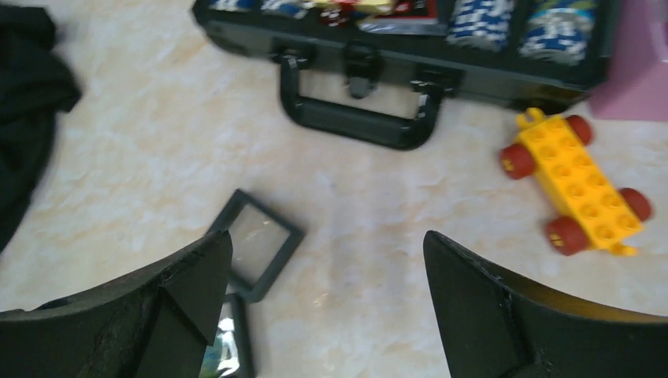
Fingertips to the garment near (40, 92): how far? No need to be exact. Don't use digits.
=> thirty-eight centimetres
